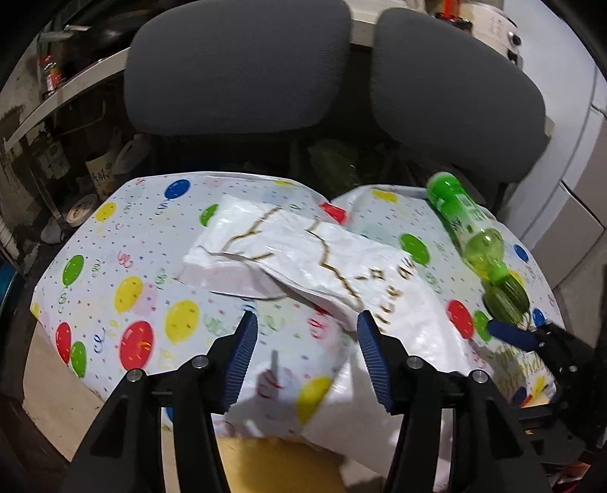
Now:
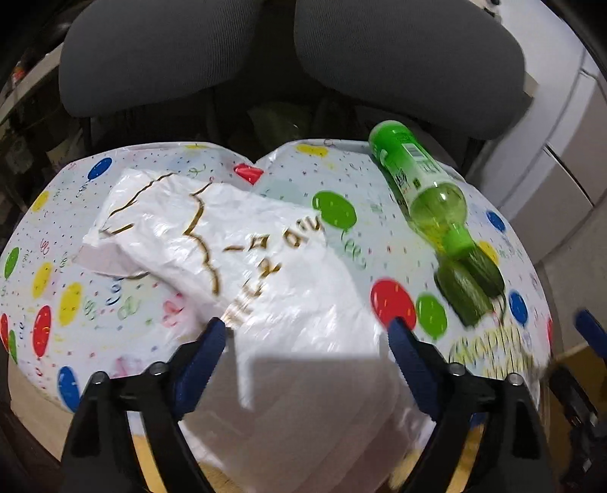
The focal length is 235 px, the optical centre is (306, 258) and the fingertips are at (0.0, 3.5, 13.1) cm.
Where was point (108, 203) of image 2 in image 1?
[216, 228]
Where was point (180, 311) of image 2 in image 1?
[325, 326]
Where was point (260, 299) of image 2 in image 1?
[393, 315]
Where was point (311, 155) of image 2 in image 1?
[387, 201]
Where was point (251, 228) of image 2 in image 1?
[367, 263]
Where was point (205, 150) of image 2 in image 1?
[294, 188]
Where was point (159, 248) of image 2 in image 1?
[303, 275]
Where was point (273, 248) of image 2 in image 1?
[392, 280]
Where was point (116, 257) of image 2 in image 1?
[249, 280]
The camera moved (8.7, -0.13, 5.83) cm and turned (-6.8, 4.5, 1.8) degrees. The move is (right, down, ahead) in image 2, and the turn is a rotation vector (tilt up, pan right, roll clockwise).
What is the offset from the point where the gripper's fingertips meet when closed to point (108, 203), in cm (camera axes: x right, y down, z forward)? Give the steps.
Match in image 1: (216, 228)
Lens distortion: too large to triangulate
Depth by eye ≈ 16.4 cm
Right of the camera ≈ -19.5 cm
Down from the camera ≈ -5.4 cm
Offset = (right, down, depth) − fingertips = (-19.5, -5.4, 16.4) − (0.0, 3.5, 13.1) = (-19.5, -8.9, 3.3) cm
Between the fingers? no
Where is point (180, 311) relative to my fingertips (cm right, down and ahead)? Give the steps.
Match in image 1: (325, 326)
Lens distortion: too large to triangulate
Depth by eye ≈ 13.8 cm
Right of the camera ≈ -8.4 cm
Down from the camera ≈ 3.5 cm
Offset = (right, down, depth) − fingertips = (-8.4, 3.5, 13.8) − (0.0, 3.5, 13.1) = (-8.4, 0.0, 0.7) cm
Between the fingers? no
